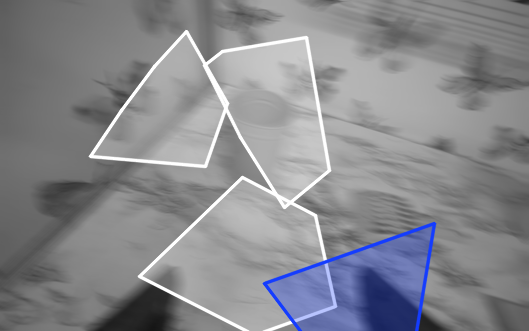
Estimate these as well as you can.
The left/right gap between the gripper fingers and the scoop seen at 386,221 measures 0.180 metres to the right.
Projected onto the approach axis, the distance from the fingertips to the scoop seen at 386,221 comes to 0.153 metres.
